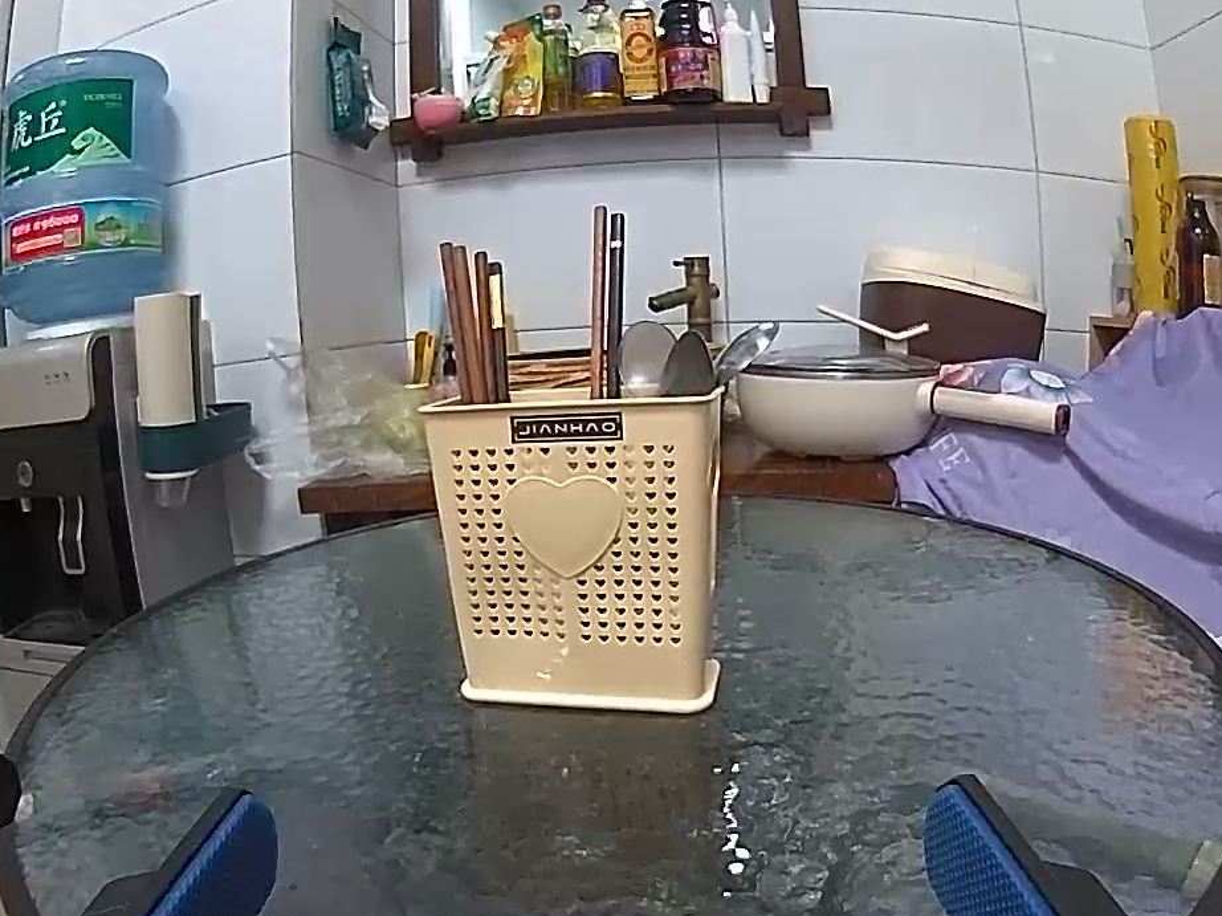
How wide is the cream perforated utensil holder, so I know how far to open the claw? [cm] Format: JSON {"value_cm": 13.1}
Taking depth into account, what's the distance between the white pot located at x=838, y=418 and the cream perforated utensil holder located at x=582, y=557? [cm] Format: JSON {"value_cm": 67.4}
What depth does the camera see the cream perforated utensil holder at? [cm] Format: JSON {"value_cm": 38.5}
